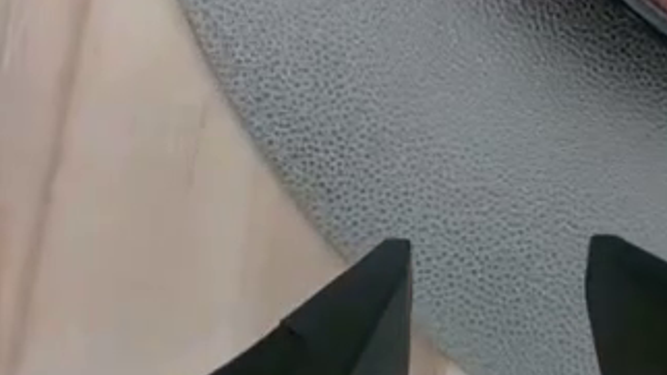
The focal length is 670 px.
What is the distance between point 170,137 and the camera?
0.14 metres

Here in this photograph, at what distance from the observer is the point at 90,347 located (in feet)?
0.46

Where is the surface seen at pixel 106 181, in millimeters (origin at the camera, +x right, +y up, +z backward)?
(-43, 1, -137)

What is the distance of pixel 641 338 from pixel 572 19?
0.08 metres

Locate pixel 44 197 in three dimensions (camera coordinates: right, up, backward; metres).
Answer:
(-0.054, -0.002, -0.137)

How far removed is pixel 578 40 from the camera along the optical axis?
13.3cm

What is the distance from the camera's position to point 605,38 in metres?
0.13

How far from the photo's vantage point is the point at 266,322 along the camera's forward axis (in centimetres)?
13.9

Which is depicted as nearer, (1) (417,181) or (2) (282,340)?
(2) (282,340)

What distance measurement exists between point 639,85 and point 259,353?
0.339 ft

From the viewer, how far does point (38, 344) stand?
0.14m

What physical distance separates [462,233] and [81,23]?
0.277 ft

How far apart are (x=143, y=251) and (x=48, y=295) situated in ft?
0.06

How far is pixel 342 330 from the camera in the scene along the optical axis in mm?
73

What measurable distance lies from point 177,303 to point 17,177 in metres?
0.04

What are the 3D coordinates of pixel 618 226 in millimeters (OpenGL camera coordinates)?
(61, -9, -136)

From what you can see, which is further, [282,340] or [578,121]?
[578,121]

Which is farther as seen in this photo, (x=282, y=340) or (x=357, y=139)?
(x=357, y=139)

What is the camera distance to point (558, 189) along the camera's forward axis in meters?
0.14

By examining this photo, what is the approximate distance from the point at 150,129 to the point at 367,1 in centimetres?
4.9

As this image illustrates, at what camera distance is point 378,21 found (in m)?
0.13
